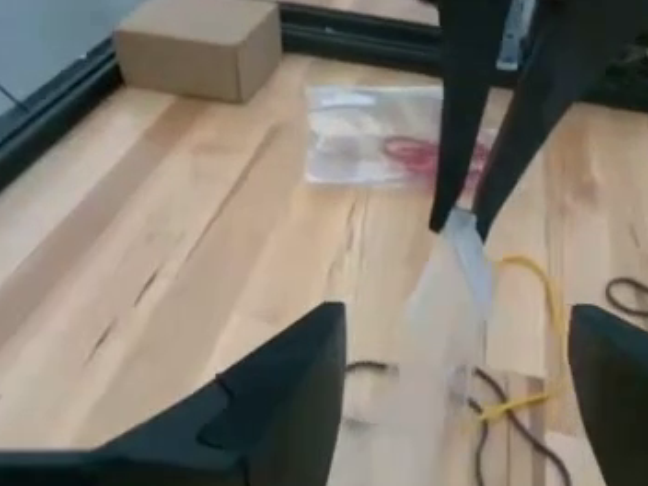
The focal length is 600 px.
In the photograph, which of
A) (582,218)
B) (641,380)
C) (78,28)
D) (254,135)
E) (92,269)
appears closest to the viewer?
(641,380)

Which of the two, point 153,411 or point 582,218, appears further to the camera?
point 582,218

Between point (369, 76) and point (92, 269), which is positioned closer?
point (92, 269)

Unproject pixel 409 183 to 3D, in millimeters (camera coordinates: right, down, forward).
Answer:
(64, -44, 432)

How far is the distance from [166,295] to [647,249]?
31.3 centimetres

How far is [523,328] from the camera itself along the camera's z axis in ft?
1.103

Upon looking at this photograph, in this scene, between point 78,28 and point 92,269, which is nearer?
point 92,269

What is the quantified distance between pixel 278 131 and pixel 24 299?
218mm

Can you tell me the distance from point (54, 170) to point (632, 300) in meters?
0.400

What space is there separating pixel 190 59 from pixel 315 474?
18.11 inches

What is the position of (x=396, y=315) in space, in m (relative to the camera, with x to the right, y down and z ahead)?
(0.043, 0.042, 0.344)

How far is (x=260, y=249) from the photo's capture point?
385 mm

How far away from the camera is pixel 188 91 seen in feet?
1.687

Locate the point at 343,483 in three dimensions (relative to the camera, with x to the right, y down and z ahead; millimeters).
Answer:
(10, 109, 273)

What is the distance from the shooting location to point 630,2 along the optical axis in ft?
0.439

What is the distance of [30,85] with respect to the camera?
2.062 m

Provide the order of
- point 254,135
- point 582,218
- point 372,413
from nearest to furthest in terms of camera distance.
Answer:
point 372,413
point 582,218
point 254,135

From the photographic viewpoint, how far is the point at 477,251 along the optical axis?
17.5 centimetres

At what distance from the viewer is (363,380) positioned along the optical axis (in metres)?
0.313

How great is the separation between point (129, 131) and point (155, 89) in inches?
2.38

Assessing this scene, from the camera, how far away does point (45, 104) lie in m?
0.472

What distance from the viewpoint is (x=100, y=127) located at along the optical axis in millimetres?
485

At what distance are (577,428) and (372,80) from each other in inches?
14.37
